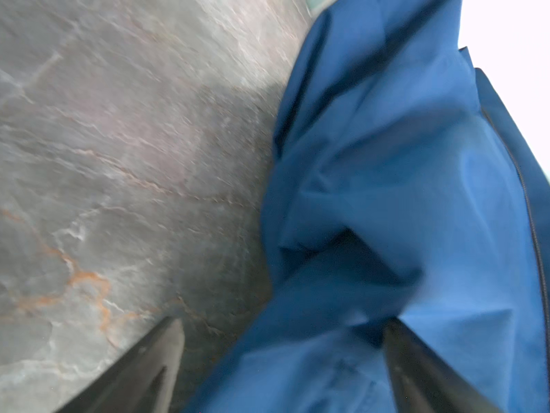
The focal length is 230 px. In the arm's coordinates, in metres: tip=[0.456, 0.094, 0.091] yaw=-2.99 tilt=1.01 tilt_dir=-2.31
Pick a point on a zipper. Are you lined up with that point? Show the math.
Zipper: at (533, 230)
Where the gripper would land, going straight down: (187, 296)
Offset right in the image: about 0.167 m
Offset up in the image: about 0.035 m
Image right, in the arm's axes = (cos(yaw), sin(yaw)) = (cos(-2.99), sin(-2.99)) = (-0.989, -0.151)
Image up, in the arm's axes = (-sin(yaw), cos(yaw)) = (0.151, -0.989)
Move = offset right * image right + offset up * image up = 0.167 * (-0.989, -0.151) + 0.035 * (0.151, -0.989) = (-0.160, -0.060) m
Goal = tip + move = (0.456, 0.094) + (-0.160, -0.060) = (0.296, 0.034) m
Length of the move = sqrt((-0.160)^2 + (-0.060)^2) = 0.171 m
Lined up (within 0.02 m)? 0.171 >= 0.02, so no
